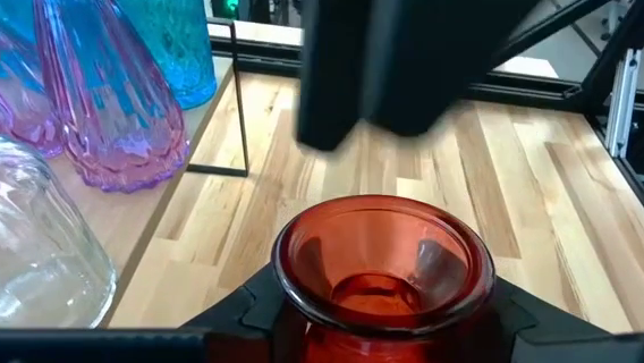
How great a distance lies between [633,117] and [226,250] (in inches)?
26.23

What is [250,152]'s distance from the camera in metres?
0.470

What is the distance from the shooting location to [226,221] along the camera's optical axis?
1.279 ft

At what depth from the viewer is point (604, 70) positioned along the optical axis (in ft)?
1.749

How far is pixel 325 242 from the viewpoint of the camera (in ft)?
0.322

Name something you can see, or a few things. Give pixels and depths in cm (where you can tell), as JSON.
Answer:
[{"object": "teal vase", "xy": [172, 43], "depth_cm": 25.0}, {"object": "clear vase", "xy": [31, 247]}]

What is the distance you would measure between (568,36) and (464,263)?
402.2 centimetres

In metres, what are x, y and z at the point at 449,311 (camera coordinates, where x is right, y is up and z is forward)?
(0.025, -0.025, 0.069)

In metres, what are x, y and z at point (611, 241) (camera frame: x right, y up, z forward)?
(0.331, -0.068, 0.398)

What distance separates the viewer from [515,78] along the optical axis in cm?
61.0

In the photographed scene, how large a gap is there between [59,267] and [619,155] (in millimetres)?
655

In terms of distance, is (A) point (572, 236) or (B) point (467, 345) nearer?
(B) point (467, 345)

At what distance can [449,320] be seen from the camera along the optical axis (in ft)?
0.221

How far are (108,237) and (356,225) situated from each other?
15.5cm

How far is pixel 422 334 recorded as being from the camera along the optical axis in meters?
0.066

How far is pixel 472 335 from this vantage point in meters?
0.069

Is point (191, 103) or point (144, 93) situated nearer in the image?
point (144, 93)
